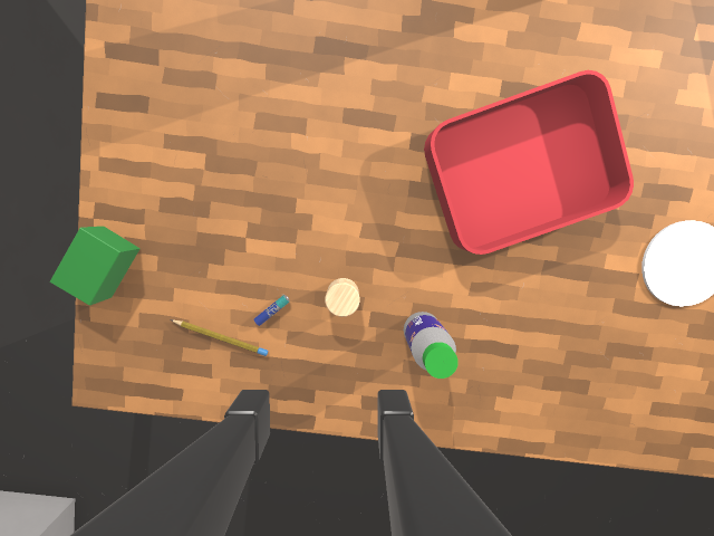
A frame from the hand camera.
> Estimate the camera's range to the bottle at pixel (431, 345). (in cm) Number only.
37.4
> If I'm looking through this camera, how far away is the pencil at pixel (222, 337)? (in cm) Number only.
45.8
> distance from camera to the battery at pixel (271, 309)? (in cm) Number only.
45.1
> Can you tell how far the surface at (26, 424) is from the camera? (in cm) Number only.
121.9
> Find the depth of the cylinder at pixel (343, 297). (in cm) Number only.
42.7
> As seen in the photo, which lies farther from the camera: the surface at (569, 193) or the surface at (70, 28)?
surface at (70, 28)
